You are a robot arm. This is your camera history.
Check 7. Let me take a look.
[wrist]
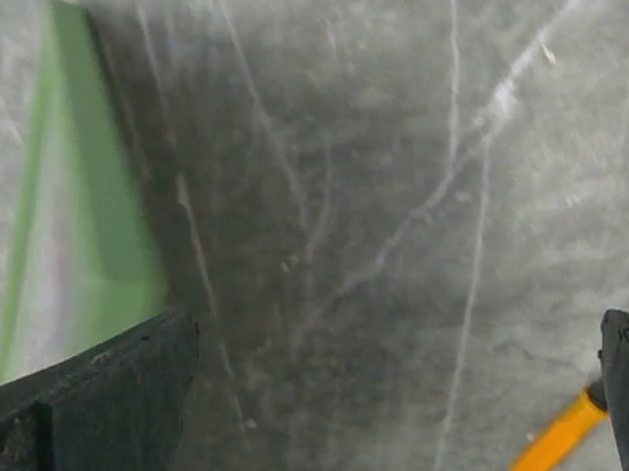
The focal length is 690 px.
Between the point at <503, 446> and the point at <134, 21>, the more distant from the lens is the point at <134, 21>.
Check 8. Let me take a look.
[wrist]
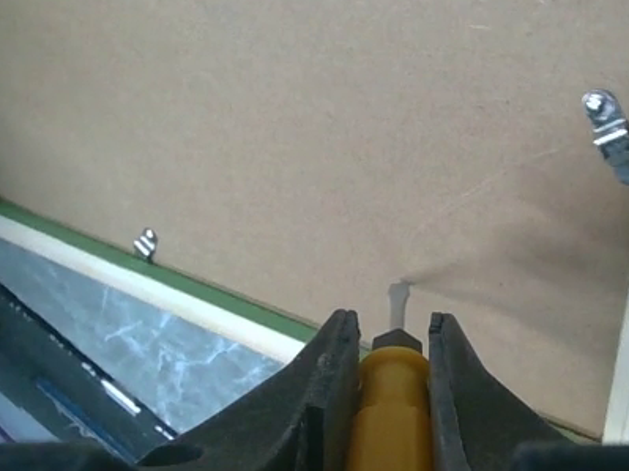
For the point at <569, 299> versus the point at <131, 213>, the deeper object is the point at <131, 213>.
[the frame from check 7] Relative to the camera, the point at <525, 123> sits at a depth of 0.33 meters.
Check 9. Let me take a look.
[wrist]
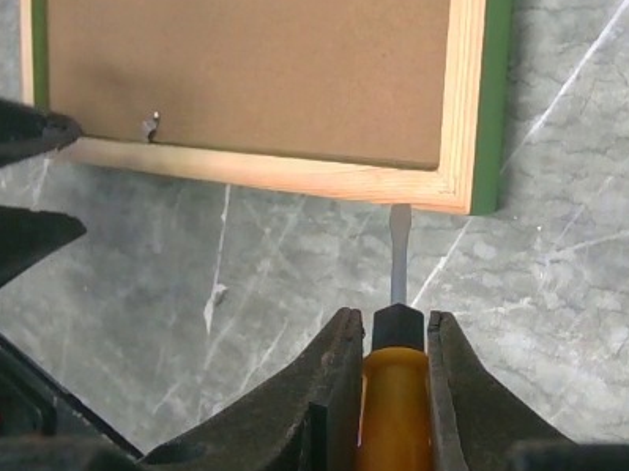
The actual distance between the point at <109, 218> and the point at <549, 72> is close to 0.30 meters.
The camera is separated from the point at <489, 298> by 0.27 meters.
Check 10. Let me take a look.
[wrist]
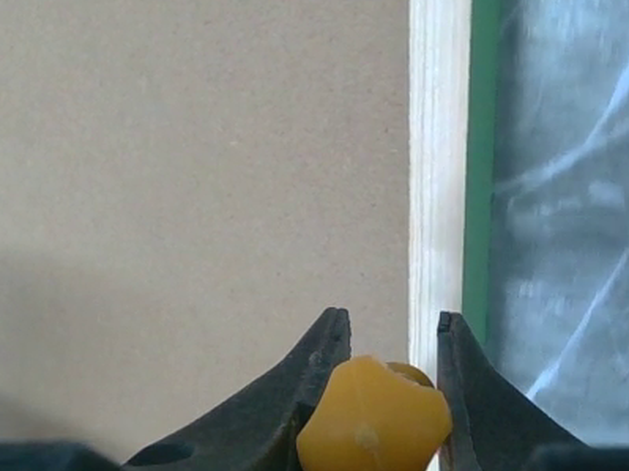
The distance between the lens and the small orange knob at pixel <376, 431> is 0.08 meters.
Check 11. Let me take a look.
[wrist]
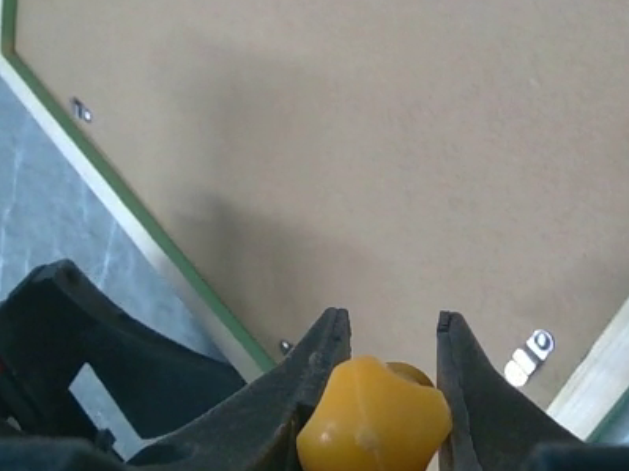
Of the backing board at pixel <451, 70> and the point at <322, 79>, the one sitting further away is the point at <322, 79>.
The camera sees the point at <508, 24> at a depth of 0.20 meters.
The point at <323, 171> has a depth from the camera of 0.27 meters.
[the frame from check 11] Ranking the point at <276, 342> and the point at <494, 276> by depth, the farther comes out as the point at <276, 342>.
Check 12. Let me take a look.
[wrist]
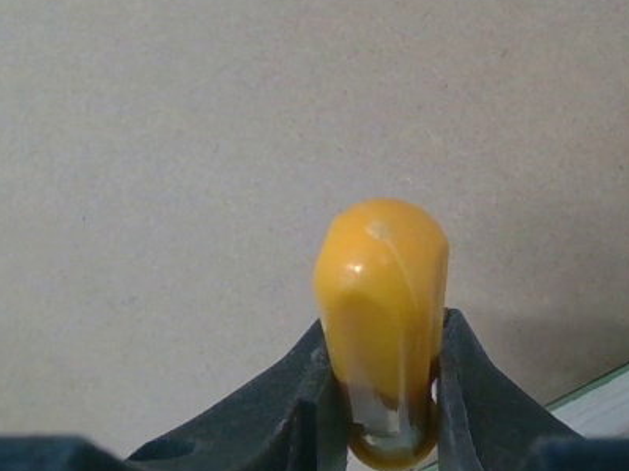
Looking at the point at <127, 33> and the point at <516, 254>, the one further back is the point at <127, 33>.
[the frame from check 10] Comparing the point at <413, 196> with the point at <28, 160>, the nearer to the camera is the point at <413, 196>.
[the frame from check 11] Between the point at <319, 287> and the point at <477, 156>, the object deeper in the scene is the point at <319, 287>.
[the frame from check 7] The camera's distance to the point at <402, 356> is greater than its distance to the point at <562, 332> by 0.06 meters.
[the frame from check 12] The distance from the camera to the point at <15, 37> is 0.27 meters.
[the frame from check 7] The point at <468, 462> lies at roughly 0.39 meters from the camera.
